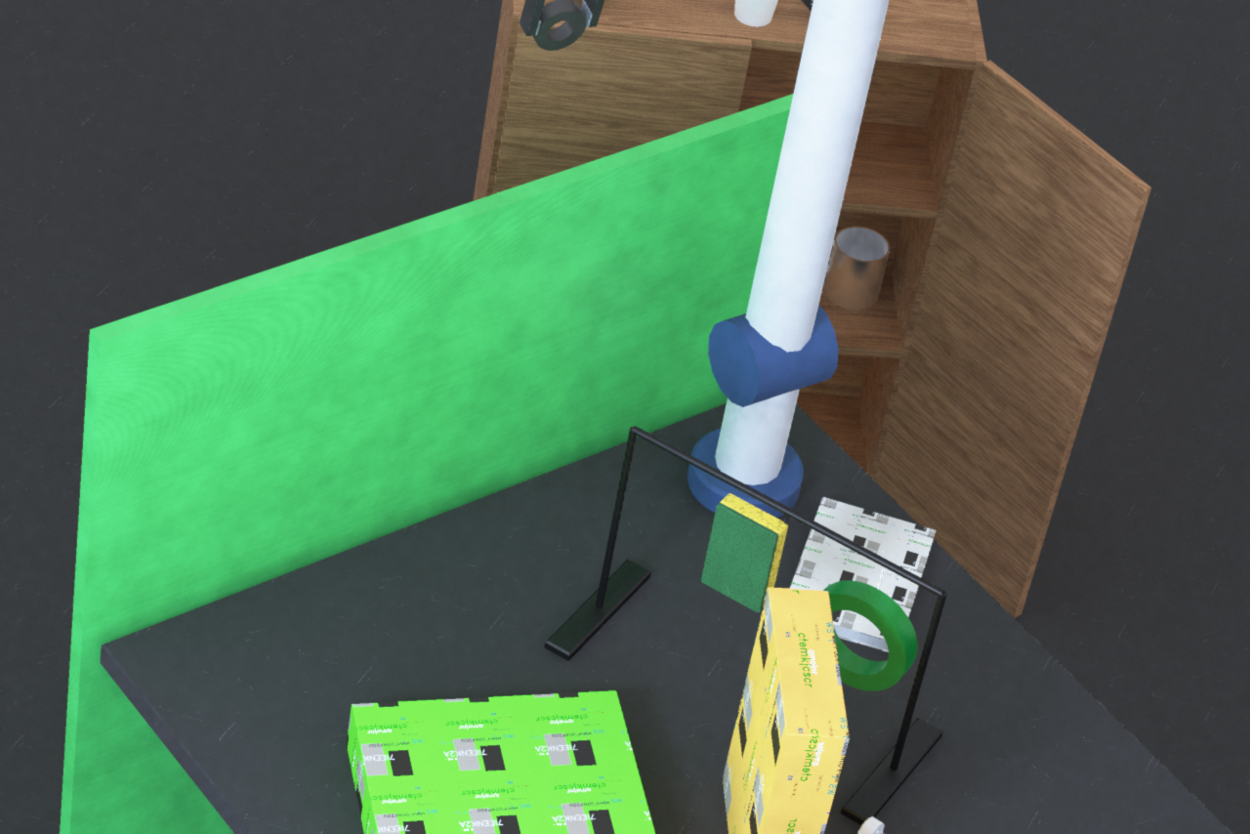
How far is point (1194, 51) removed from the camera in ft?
19.779

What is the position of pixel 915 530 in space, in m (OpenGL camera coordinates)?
(0.313, -0.123, -3.912)

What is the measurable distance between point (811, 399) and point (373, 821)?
6.155 feet

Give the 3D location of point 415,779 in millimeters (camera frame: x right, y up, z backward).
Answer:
(-201, -348, -3485)

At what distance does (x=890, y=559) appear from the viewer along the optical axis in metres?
3.873

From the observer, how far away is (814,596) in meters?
3.445

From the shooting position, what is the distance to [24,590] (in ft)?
15.496

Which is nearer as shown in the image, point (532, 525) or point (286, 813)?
point (286, 813)

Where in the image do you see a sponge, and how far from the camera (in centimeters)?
(743,552), 357.3 centimeters

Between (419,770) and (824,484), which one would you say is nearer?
(419,770)

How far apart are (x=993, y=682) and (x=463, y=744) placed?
23.57 inches

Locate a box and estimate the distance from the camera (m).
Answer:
[788,721], 3.317 m

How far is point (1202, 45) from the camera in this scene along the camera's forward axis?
604.5 centimetres

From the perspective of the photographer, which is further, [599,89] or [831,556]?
[599,89]

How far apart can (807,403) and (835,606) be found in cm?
167.3

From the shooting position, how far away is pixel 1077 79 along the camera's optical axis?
5920mm

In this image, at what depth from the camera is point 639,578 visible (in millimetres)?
3802

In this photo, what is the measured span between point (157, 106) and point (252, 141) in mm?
159

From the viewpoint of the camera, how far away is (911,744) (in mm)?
3679
